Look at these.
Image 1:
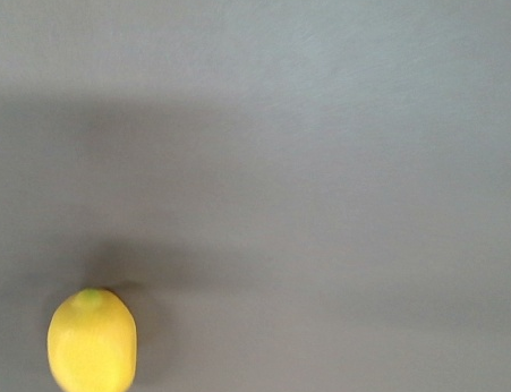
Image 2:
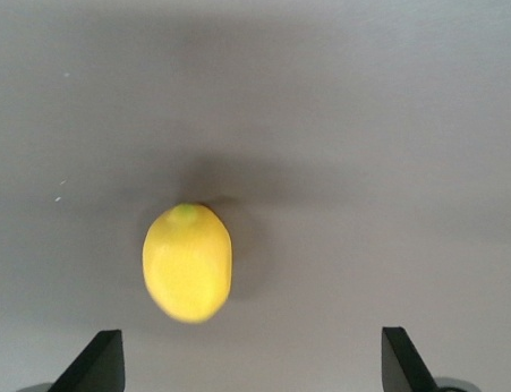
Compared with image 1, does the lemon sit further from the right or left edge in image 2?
left
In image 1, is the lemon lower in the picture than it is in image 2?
yes
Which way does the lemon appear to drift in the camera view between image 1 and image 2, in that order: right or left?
right
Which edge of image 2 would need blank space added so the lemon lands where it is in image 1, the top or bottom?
top
